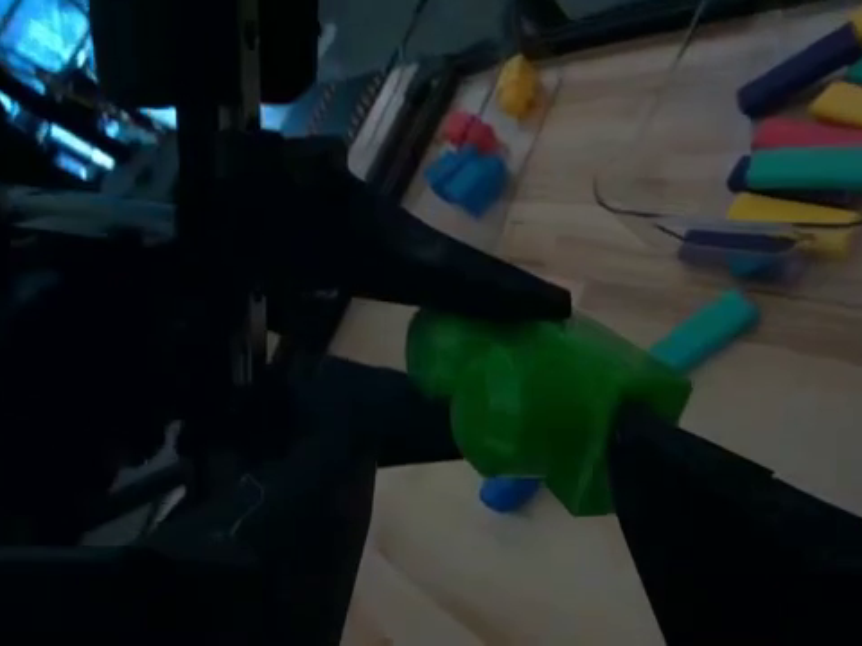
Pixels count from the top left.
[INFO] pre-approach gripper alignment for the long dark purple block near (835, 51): 24 centimetres to the right, 9 centimetres up
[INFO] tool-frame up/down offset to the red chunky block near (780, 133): 4 centimetres up
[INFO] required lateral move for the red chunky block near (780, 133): Right
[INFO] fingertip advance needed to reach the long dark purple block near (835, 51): 31 centimetres
